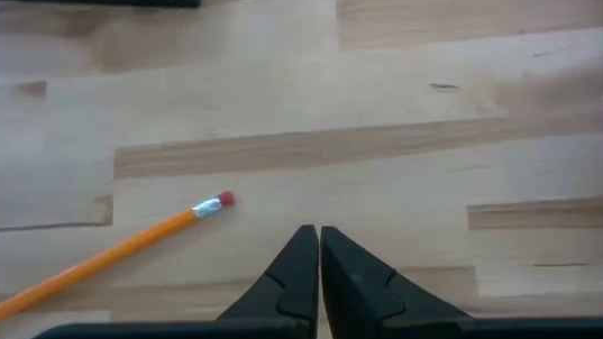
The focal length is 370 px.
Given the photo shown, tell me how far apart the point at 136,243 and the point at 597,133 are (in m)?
0.24

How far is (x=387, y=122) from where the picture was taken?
0.19 m

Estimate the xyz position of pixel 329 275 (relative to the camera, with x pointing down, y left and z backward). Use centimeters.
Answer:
(2.6, -0.7, -9.0)

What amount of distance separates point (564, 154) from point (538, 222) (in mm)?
37

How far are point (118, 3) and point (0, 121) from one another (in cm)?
9.9

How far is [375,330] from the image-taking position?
0.201 feet

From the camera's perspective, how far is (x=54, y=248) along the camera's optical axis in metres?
0.19

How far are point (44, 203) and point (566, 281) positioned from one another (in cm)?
26.8

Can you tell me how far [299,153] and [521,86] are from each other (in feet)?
0.39

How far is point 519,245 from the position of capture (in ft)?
0.57

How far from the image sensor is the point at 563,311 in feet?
0.55

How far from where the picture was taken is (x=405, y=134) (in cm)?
19.0

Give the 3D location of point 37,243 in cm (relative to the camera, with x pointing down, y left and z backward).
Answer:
(4.0, 14.4, -19.3)

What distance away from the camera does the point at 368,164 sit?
0.19m

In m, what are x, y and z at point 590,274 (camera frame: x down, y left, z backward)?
(0.049, -0.133, -0.170)

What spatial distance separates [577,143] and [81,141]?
26.1cm

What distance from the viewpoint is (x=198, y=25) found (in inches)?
8.30

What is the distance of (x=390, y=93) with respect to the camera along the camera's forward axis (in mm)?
195
